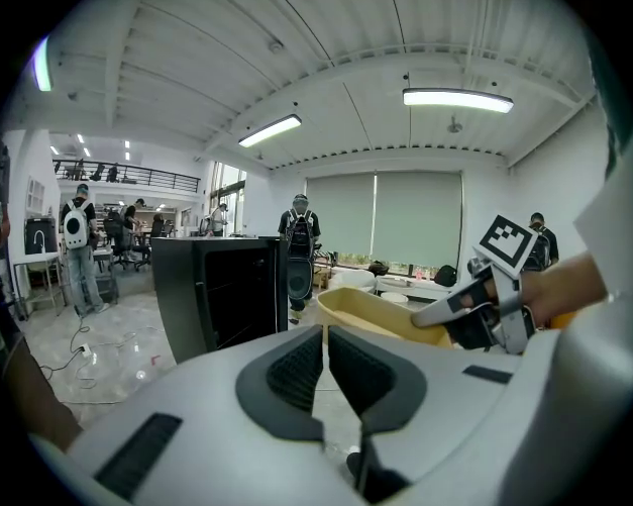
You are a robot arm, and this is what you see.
Q1. For the fridge at x=218, y=299 and the container at x=379, y=313, how much farther from the camera is the first?
A1. Around 0.28 meters deeper.

Q2. Q: distance between the fridge at x=218, y=299 and the container at x=379, y=313?
A2. My estimate is 0.54 meters.

Q3. As seen in the photo, which lies farther from the camera: point x=285, y=170 or point x=277, y=121?
A3. Probably point x=285, y=170.

Q4. Estimate depth: point x=438, y=342.
A4. Depth: 0.16 meters.

Q5. How far does the camera sit from point x=309, y=183?
A5. Depth: 3.70 meters.

Q6. What distance separates point x=438, y=342 from point x=309, y=183?
A6. The distance is about 4.04 meters.

Q7. Point x=346, y=228 — depth?
A7. The depth is 3.36 meters.

Q8. How far does the camera sit from point x=188, y=260?
A8. Somewhere near 0.32 meters.

